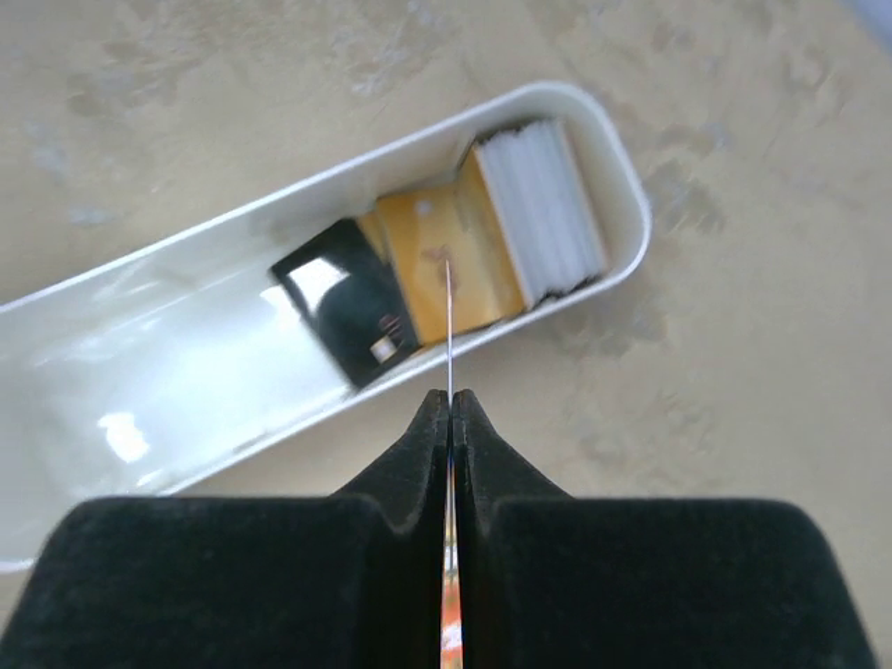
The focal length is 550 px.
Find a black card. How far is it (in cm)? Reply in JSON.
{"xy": [336, 279], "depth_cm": 31.1}
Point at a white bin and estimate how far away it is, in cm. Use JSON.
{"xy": [165, 363], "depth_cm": 30.2}
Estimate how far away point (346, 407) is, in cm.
29.3
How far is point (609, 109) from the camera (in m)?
0.349
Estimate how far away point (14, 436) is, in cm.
29.3
